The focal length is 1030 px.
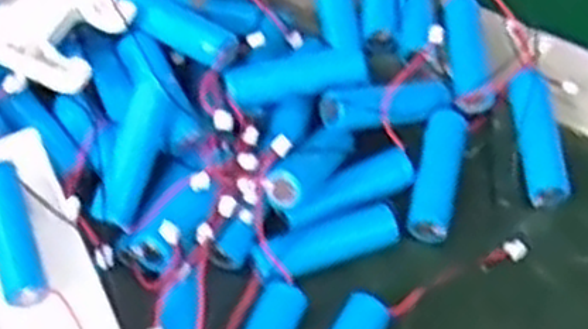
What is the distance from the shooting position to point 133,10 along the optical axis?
1.177ft

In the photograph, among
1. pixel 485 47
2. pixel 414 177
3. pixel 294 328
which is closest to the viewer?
pixel 294 328

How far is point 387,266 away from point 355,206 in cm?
2.3

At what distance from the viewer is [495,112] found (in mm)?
390

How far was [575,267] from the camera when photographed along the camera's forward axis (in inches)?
14.03

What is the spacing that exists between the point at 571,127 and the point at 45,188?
19.4 cm

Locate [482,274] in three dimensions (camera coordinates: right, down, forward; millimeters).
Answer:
(65, 38, 353)

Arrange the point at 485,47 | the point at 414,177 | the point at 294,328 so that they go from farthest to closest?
the point at 485,47 > the point at 414,177 > the point at 294,328

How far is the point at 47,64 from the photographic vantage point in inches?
13.95

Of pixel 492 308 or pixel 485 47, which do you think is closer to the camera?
pixel 492 308

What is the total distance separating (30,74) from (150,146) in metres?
0.051

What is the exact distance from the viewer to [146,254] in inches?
12.66

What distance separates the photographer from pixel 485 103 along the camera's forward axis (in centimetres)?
38.0

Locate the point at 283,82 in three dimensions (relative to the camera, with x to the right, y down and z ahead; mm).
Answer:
(-4, -29, 368)

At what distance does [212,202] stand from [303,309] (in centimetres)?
4.5

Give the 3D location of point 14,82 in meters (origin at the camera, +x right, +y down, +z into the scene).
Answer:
(-0.096, -0.028, 0.352)

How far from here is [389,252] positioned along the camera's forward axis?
353 millimetres

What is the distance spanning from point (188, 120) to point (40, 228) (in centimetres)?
6.1

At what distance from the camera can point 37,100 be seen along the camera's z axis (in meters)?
0.360

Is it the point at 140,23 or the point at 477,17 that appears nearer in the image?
the point at 140,23

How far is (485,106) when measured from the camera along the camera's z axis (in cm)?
38.0

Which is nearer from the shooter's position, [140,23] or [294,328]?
[294,328]

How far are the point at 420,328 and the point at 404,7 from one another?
13.4 cm
